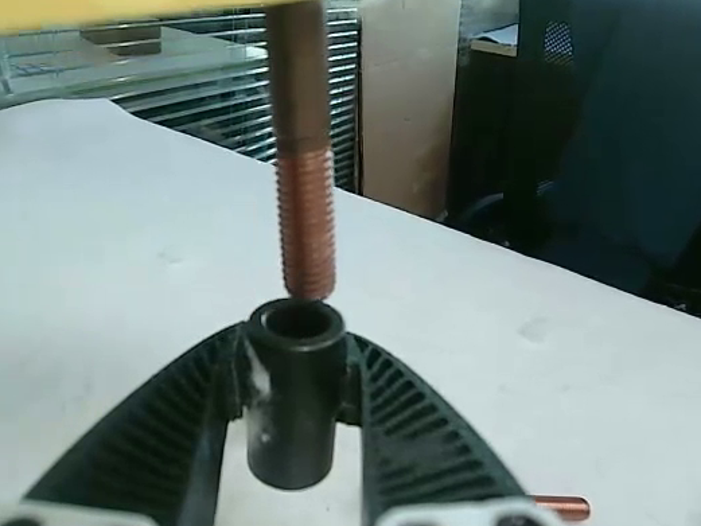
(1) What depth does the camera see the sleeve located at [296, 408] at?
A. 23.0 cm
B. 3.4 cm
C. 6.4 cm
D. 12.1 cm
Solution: D
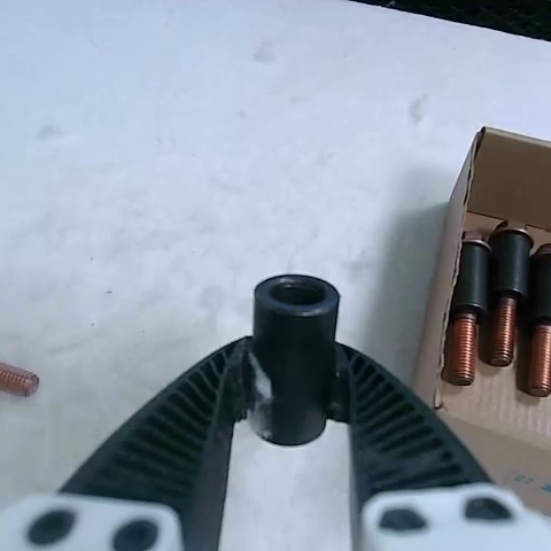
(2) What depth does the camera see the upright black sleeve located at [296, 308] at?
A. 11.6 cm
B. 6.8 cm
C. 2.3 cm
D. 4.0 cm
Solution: A
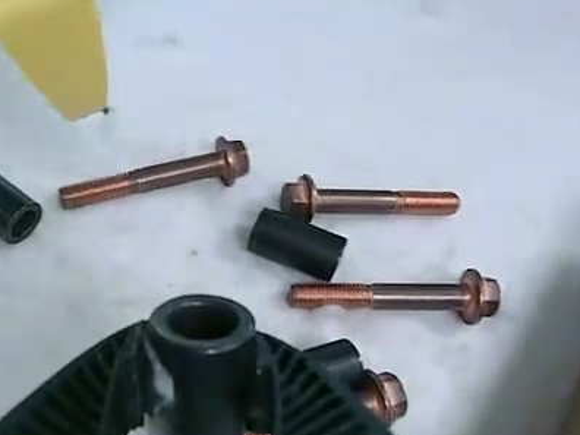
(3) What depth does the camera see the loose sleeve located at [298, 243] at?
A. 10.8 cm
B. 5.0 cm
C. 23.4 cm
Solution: C
